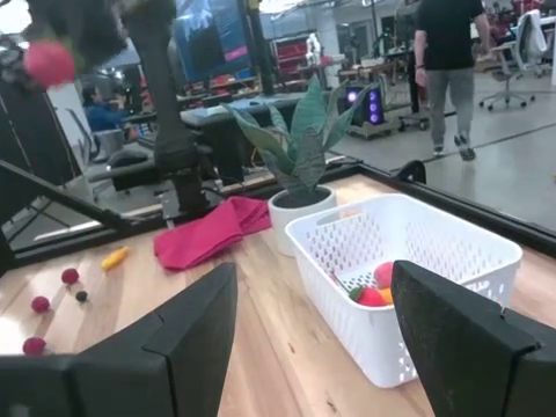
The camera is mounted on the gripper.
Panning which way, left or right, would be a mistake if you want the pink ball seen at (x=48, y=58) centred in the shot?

right

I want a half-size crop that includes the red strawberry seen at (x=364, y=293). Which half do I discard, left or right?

left

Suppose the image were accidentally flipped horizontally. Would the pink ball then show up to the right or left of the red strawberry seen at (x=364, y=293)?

right

